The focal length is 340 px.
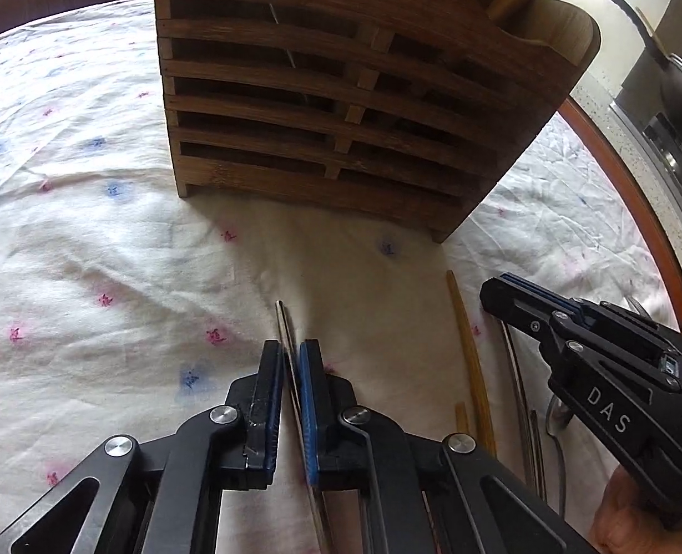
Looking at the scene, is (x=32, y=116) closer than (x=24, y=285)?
No

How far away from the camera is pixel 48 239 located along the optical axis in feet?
0.368

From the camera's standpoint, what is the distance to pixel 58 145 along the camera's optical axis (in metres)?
0.135

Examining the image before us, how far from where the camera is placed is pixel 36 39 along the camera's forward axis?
17.7cm

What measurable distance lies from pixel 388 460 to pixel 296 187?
117mm

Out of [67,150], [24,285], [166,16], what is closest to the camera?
[166,16]

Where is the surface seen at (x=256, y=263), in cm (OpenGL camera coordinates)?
(-3.5, 0.6, -14.1)

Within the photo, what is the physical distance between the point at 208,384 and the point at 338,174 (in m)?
0.098

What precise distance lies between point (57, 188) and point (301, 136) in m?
0.126

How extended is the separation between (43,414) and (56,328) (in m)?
0.036

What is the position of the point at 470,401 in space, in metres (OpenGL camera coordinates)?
(0.061, -0.056, -0.142)

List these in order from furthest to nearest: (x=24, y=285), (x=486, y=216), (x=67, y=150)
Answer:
1. (x=486, y=216)
2. (x=67, y=150)
3. (x=24, y=285)

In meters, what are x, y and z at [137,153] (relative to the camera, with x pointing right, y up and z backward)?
(-0.105, 0.065, -0.148)

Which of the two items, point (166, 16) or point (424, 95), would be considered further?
point (424, 95)

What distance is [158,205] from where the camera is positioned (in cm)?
13.9

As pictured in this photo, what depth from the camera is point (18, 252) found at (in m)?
0.104

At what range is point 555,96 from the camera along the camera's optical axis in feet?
0.322

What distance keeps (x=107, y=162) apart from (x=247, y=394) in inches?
5.55

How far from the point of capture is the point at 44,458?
0.076m

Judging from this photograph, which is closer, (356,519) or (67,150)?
(356,519)

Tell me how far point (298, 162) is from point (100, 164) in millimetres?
106

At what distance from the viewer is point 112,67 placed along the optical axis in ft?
0.577

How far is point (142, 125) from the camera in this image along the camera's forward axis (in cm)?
15.7
